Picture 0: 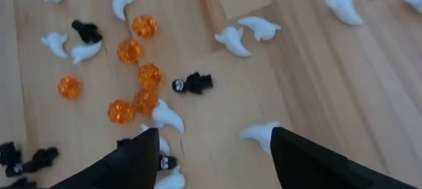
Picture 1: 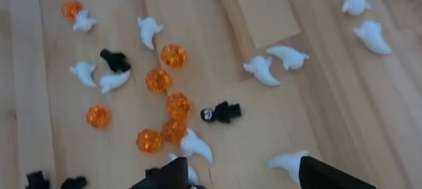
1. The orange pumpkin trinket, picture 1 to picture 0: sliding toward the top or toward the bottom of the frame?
Toward the top.
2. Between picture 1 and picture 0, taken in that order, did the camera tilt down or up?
Down.
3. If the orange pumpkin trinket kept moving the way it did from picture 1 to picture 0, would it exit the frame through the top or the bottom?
The top.
